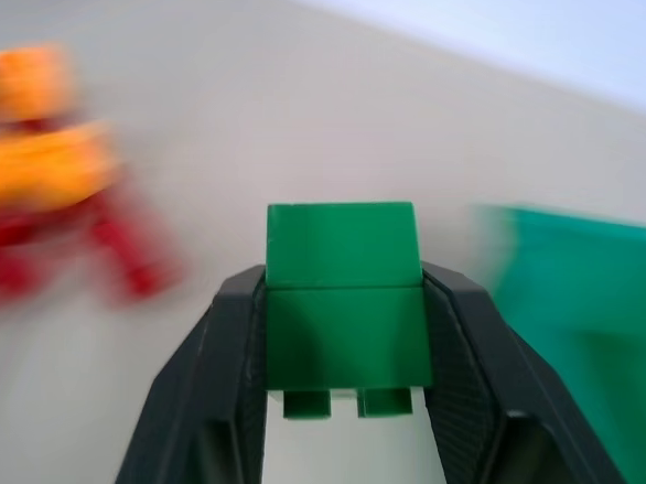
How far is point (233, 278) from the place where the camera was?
0.09 m

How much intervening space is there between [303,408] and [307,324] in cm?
1.7

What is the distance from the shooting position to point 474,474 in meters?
0.06

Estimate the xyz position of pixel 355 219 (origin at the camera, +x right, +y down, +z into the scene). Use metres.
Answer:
(0.007, -0.005, 0.093)

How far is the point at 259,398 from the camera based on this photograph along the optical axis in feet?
0.24

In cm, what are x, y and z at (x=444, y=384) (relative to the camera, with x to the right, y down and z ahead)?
(2.1, 2.4, 7.4)

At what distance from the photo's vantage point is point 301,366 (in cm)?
8.2

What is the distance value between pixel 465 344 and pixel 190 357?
0.138 ft

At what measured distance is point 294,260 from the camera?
0.294ft

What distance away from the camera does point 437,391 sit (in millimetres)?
79

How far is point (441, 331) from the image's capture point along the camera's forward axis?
0.08 metres

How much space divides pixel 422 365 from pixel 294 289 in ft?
0.09

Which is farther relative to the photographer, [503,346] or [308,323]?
[308,323]

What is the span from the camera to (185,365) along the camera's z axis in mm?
65

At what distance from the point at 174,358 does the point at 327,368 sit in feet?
0.10

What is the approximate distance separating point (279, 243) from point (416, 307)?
0.100 ft

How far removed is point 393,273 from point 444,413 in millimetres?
28

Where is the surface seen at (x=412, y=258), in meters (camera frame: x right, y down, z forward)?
(0.018, 0.003, 0.090)

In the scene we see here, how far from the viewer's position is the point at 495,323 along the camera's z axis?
6.9cm
